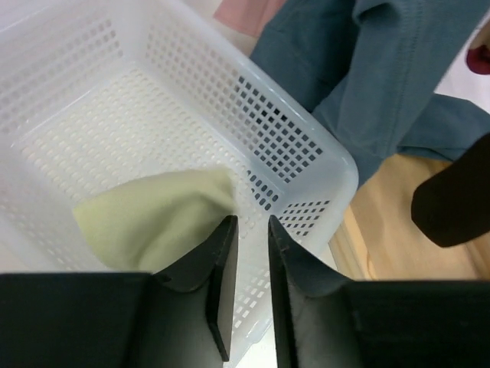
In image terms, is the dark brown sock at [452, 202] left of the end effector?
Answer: no
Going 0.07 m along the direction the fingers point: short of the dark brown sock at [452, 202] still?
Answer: yes
